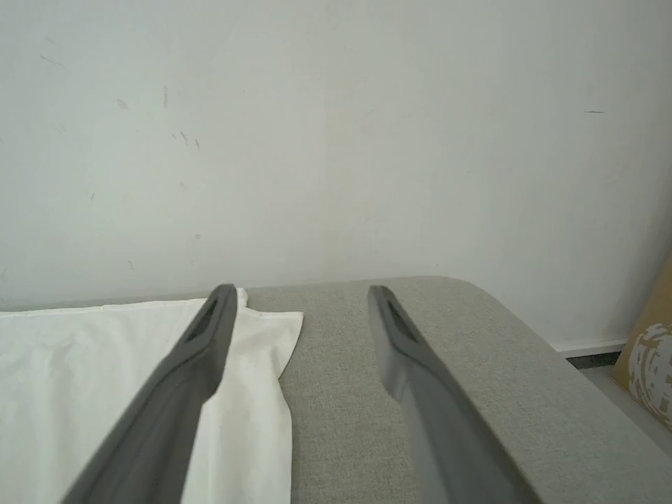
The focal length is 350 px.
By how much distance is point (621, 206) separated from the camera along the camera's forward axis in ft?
2.21

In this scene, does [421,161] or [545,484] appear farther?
[421,161]

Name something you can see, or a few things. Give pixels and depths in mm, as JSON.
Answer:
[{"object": "garment", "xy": [32, 392], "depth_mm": 277}]

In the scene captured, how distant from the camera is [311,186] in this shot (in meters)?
0.55

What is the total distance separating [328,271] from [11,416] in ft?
1.53

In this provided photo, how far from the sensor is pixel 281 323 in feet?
1.27

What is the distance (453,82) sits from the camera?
20.46 inches

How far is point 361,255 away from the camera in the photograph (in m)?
0.63

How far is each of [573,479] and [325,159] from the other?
45.9 cm

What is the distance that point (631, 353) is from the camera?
2.516ft

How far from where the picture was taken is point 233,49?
44.8 cm

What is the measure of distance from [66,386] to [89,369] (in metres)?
0.02

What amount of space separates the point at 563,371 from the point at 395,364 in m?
0.38

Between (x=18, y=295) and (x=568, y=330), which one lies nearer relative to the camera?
(x=18, y=295)

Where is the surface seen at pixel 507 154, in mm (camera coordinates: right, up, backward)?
(281, 161, -587)

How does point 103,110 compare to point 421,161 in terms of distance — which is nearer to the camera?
point 103,110

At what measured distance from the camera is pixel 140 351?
33.7 cm

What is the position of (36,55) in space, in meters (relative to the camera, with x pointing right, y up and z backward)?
(-0.399, 0.263, -0.406)
